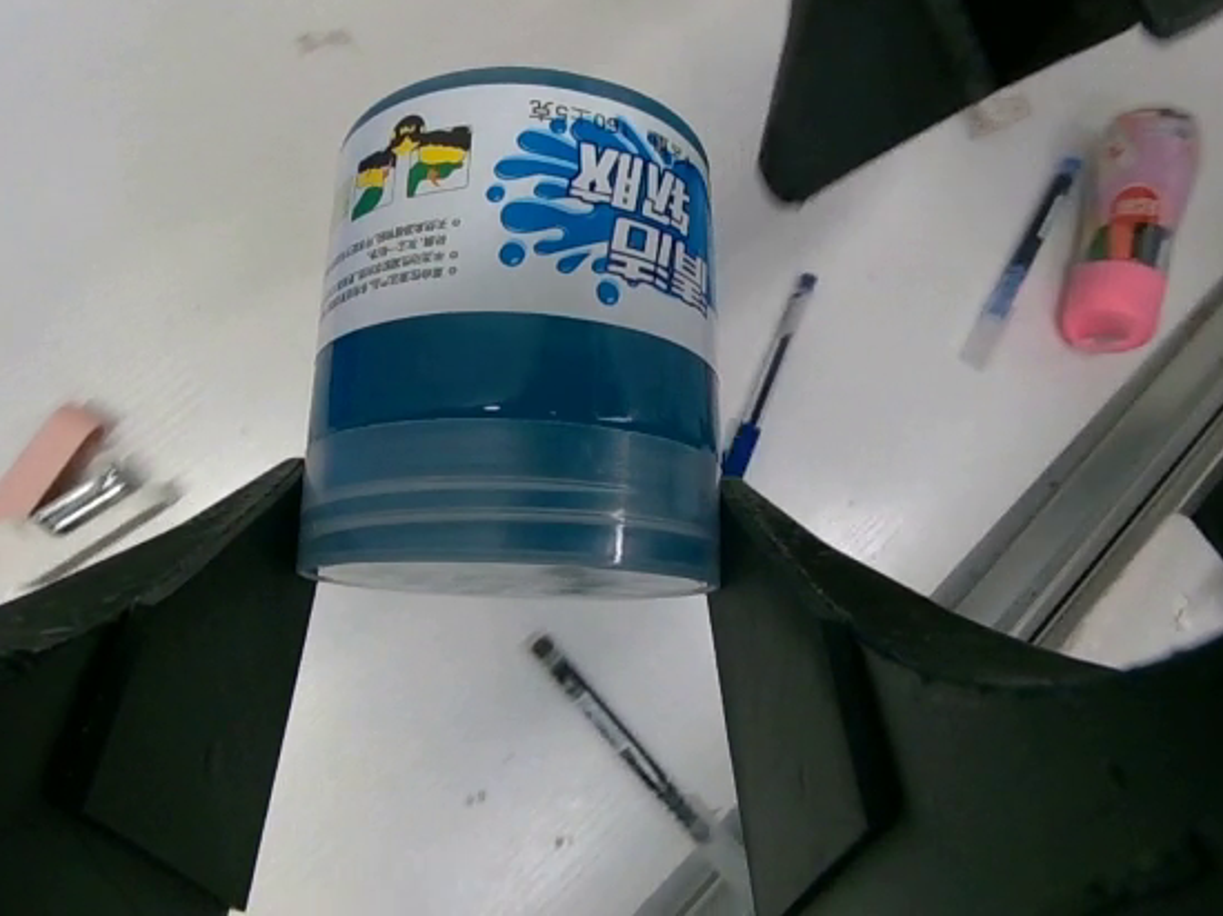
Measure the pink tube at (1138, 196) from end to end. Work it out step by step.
True size ≈ 13.2 cm
Opposite edges: (1100, 349), (1160, 110)
Size in the image = √((1160 − 1100)² + (349 − 110)²) = 246 px
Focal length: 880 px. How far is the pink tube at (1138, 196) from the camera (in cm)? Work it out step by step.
Distance = focal length × true size / size in the image = 880 × 13.2 / 246 = 47.2 cm
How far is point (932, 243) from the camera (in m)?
0.46
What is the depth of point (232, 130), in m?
0.38
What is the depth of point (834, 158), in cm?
20.3
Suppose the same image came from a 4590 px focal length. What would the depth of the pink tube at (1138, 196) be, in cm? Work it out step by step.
Distance = focal length × true size / size in the image = 4590 × 13.2 / 246 = 246.3 cm
